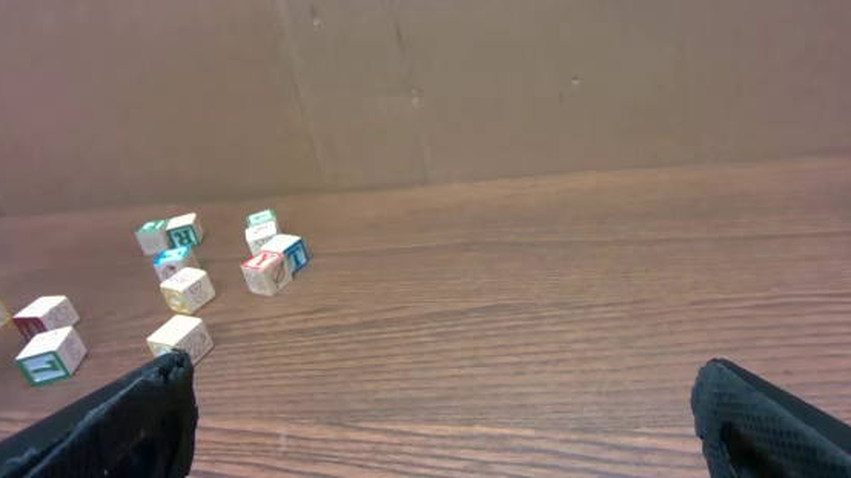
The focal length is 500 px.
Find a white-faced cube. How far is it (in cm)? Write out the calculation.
Position in the image: (264, 269)
Endpoints: (258, 253), (274, 293)
Size in the image = √((274 - 258)² + (293 - 253)²) = 43 px
Real size ≈ 4.1 cm
Distance = focal length × real size / size in the image = 500 × 4.1 / 43 = 47.7 cm
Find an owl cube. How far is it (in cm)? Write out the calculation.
Position in the image: (186, 288)
Endpoints: (168, 304), (207, 277)
Size in the image = √((207 - 168)² + (304 - 277)²) = 47 px
Real size ≈ 4.2 cm
Distance = focal length × real size / size in the image = 500 × 4.2 / 47 = 44.7 cm
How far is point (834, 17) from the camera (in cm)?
49.8
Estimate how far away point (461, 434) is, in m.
0.298
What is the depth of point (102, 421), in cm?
6.9
